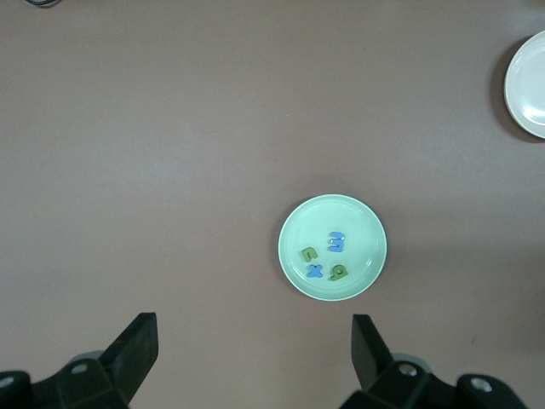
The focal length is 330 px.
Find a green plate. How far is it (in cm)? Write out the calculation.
Pixel: (335, 226)
Endpoints: (278, 247), (386, 247)
Size in the image = 386 - 278 = 108 px
Actual size: about 19.9 cm
Distance = focal length * actual size / size in the image = 330 * 19.9 / 108 = 60.8 cm
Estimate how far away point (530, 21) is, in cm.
60.2
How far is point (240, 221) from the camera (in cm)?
63.5
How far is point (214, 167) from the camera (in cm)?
62.8
